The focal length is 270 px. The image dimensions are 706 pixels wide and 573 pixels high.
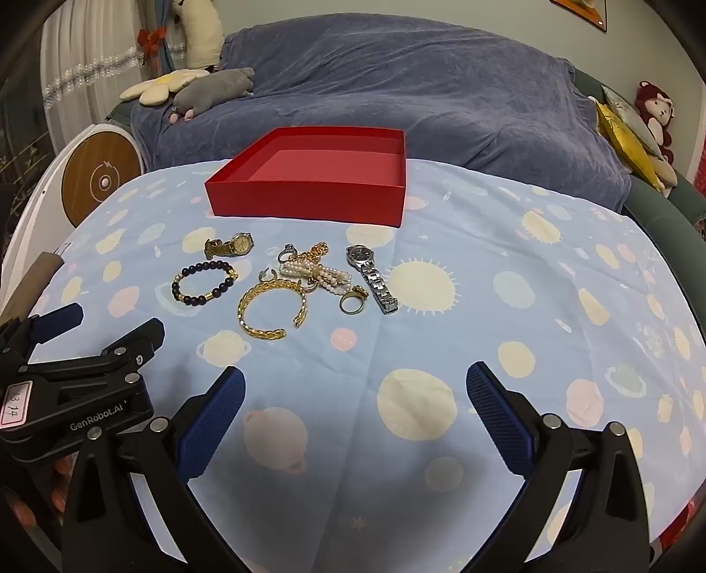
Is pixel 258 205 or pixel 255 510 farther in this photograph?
pixel 258 205

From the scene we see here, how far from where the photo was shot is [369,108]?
0.777m

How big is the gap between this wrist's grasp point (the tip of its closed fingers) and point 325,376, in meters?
0.059

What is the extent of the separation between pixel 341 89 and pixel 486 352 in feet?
4.033

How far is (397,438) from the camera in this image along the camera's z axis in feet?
0.485

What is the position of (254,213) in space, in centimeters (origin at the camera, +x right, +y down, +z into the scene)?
(-12.0, -8.9, 30.8)

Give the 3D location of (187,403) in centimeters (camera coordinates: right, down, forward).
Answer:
(-5.6, 4.0, 7.4)

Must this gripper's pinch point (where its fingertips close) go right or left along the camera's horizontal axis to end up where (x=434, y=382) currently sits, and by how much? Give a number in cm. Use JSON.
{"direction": "right", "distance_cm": 5.5}

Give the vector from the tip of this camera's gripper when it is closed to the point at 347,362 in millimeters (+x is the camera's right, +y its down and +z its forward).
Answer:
(-5, 17, 57)

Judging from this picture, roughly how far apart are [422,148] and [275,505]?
3.044 feet

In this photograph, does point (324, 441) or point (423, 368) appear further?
point (423, 368)

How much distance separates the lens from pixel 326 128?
1.424 ft

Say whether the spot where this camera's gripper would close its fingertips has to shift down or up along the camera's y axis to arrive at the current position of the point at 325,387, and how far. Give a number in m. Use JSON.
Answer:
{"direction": "down", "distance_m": 0.031}

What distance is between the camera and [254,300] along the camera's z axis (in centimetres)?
22.4

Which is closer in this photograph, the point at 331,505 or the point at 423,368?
the point at 331,505

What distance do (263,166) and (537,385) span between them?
19.18 inches

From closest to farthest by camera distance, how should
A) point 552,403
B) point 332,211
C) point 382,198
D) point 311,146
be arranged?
point 552,403, point 382,198, point 332,211, point 311,146

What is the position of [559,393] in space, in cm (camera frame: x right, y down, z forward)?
(16.4, 8.6, 15.7)

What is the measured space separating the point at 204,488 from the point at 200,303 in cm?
15.9

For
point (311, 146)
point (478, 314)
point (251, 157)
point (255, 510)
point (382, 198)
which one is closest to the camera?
point (255, 510)

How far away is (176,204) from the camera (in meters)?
0.349

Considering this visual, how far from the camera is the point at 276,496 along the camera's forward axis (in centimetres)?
12.0

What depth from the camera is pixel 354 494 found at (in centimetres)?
12.4

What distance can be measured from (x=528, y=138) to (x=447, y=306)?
2.998ft

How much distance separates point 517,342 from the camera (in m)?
0.193

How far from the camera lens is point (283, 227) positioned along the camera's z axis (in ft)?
0.968

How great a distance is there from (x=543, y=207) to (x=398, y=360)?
37.7cm
